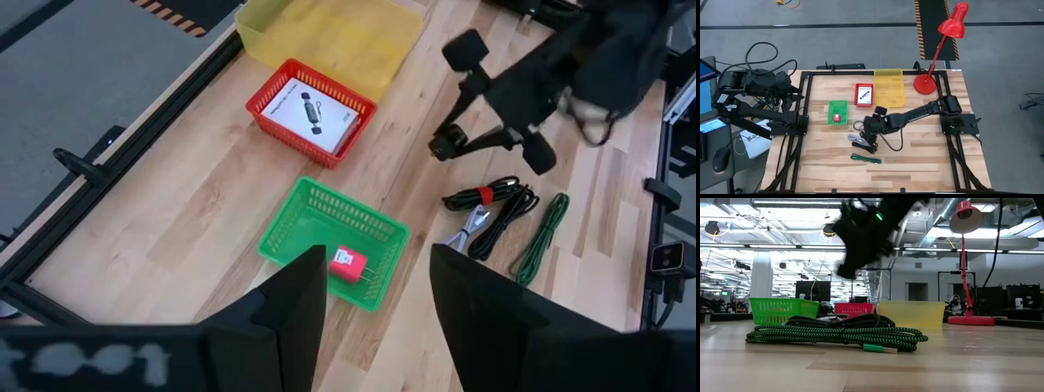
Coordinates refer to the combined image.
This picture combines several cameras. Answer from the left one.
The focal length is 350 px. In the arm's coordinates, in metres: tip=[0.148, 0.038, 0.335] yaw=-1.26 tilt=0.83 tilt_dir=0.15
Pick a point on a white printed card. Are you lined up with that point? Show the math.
White printed card: at (312, 110)
Going straight down, the gripper lands at: (311, 345)
Gap right in the image ≈ -0.015 m
Gap up in the image ≈ 0.310 m
Image right, in the arm's axes = (cos(yaw), sin(yaw)) = (cos(-1.26), sin(-1.26)) = (0.306, -0.952)
Image up, in the arm's axes = (-sin(yaw), cos(yaw)) = (0.952, 0.306)
Move = gap right * image right + gap up * image up = -0.015 * (0.306, -0.952) + 0.310 * (0.952, 0.306) = (0.291, 0.109) m
Goal = tip + move = (0.148, 0.038) + (0.291, 0.109) = (0.439, 0.147) m
Distance to move = sqrt(0.291^2 + 0.109^2) = 0.311 m
Lined up (within 0.02 m)? 0.311 >= 0.02, so no
